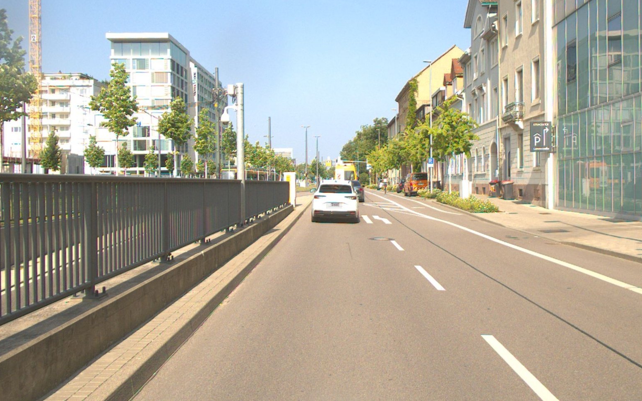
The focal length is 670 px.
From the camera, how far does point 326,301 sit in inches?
352

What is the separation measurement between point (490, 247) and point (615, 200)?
12.5 m

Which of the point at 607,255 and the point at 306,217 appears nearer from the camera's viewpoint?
the point at 607,255

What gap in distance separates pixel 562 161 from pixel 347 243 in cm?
1961

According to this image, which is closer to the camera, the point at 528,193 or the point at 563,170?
the point at 563,170

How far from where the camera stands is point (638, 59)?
2436cm

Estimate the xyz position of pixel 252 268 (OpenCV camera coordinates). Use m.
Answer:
(-1.18, 1.13, 11.70)

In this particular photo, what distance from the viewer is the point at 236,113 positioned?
1492cm

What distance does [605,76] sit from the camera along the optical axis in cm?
2759

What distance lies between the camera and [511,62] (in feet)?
137

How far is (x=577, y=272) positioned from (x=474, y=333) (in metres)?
6.09

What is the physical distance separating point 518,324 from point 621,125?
21317 millimetres

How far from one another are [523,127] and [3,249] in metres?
38.0

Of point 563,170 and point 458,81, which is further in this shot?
point 458,81

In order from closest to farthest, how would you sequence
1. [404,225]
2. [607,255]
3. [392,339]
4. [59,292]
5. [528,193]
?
[59,292]
[392,339]
[607,255]
[404,225]
[528,193]

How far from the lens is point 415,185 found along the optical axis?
57.3 meters

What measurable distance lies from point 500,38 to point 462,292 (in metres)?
38.2

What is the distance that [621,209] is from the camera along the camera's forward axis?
26.3 m

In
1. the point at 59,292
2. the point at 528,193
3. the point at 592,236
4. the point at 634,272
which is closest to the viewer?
the point at 59,292

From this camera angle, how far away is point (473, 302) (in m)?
8.82

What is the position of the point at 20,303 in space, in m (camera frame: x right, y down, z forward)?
(-1.93, 0.63, 4.42)

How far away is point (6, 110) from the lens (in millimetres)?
18062

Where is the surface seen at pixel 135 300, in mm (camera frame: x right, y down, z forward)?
(-1713, 885, 6328)
